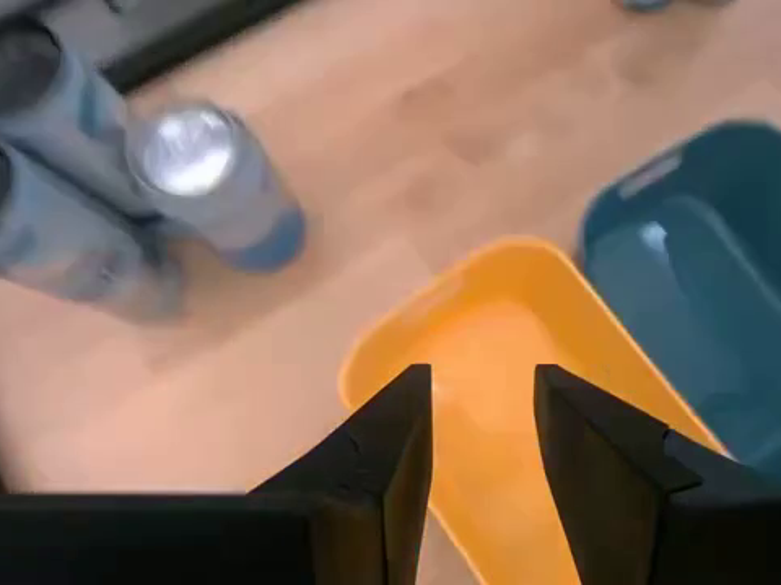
Operator: For alignment with the blue-marked silver soda can at column 197, row 161, how should the TCP move sideways and vertically in the tool frame?
Robot: 12.6 centimetres left and 3.0 centimetres up.
Operator: How far is it, along the gripper's heading, from the fingertips to the yellow plastic tray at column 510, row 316?
Robot: About 23.8 centimetres along the axis.
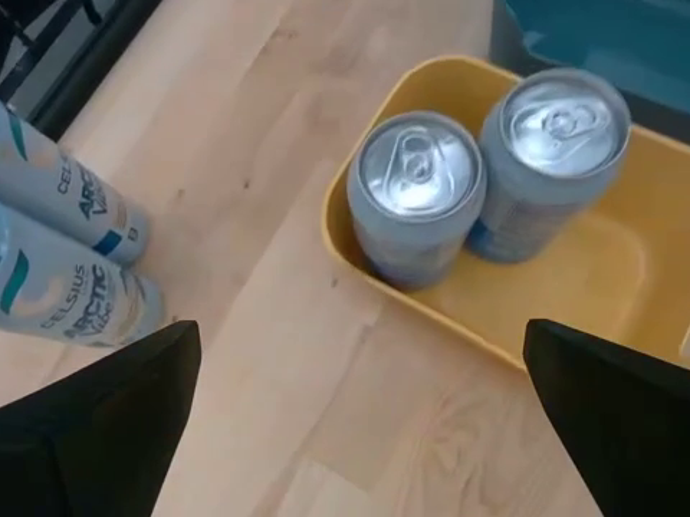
Operator: For alignment with the silver soda can at column 416, row 180, how should the TCP move sideways and vertically in the tool frame?
Robot: 2.9 centimetres right and 2.0 centimetres up.
Operator: How far is it, along the gripper's heading, from the fingertips to the yellow tray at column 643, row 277?
Robot: About 18.4 centimetres along the axis.
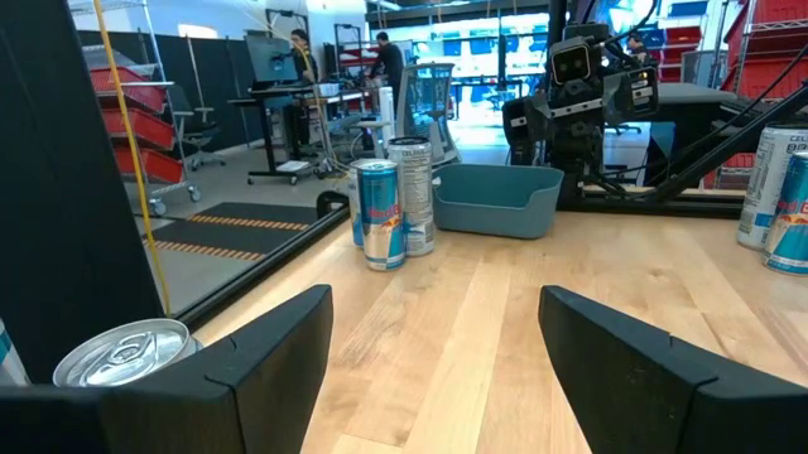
Operator: For alignment with the blue-marked silver soda can at column 147, row 344, how should the TCP move sideways and vertically in the tool frame?
Robot: 13.9 centimetres left and 6.6 centimetres down.
Operator: How far is it, along the gripper's heading, from the fingertips to the blue-marked silver soda can at column 147, row 344?
Robot: About 7.2 centimetres along the axis.
